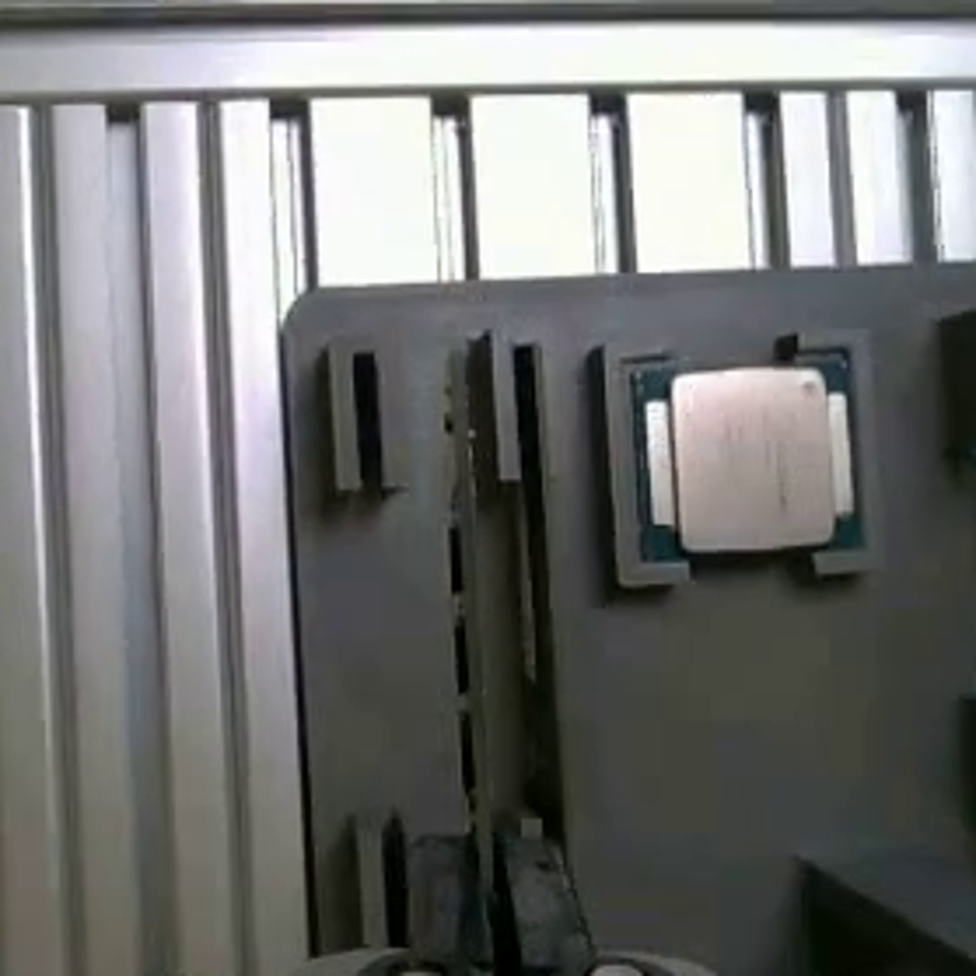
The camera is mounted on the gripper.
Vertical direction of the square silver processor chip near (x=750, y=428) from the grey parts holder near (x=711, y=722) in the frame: up
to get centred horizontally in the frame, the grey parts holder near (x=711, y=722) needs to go left.
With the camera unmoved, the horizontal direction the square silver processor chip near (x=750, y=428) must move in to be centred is left.
